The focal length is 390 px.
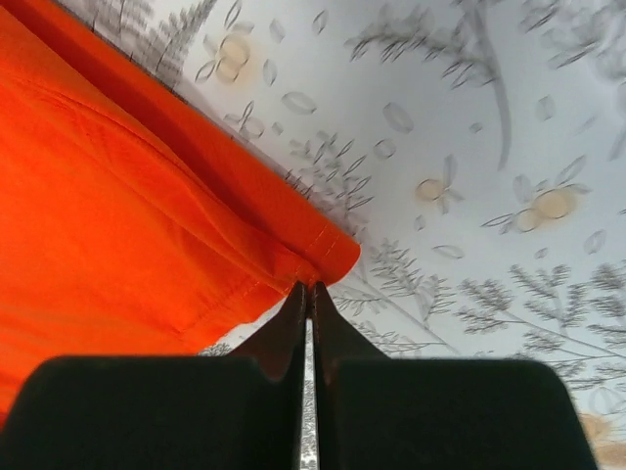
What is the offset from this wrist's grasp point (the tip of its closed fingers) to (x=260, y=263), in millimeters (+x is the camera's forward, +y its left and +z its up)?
(9, 20, 9)

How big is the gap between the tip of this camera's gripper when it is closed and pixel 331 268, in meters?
0.016

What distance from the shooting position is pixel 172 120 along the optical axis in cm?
13.3

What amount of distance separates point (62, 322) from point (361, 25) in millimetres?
222

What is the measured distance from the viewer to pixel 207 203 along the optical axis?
0.150 meters

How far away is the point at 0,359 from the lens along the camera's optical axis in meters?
0.249

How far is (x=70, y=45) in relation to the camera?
0.122 meters

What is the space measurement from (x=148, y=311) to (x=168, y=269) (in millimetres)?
37

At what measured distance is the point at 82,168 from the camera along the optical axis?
155 mm

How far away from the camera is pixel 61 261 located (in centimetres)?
18.9

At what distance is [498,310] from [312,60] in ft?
0.420

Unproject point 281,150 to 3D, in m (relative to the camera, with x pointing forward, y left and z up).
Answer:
(0.135, 0.011, 0.031)

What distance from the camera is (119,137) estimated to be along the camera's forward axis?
14.0 centimetres

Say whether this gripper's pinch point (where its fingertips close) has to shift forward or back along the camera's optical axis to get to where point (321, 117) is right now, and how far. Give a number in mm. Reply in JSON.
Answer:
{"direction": "back", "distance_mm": 24}

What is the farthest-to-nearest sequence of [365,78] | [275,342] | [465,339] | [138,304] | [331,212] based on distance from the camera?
[138,304] → [465,339] → [331,212] → [365,78] → [275,342]

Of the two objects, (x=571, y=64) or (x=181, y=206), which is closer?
(x=571, y=64)

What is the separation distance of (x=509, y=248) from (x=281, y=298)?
0.098 meters

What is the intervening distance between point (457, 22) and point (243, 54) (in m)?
0.062

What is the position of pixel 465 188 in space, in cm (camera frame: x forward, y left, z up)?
(13.3, -5.3, 1.8)

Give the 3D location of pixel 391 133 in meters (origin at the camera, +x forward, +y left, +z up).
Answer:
(0.125, -0.026, 0.034)

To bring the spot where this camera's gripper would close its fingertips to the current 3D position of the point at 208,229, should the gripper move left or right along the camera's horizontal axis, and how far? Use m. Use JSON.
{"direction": "left", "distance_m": 0.042}

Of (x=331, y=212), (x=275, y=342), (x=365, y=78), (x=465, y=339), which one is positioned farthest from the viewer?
(x=465, y=339)

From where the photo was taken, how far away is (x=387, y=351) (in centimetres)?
19.5

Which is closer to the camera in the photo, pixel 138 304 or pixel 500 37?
pixel 500 37

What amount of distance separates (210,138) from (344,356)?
0.091 metres

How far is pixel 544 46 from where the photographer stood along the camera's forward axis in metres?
0.104

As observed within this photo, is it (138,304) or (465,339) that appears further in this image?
(138,304)
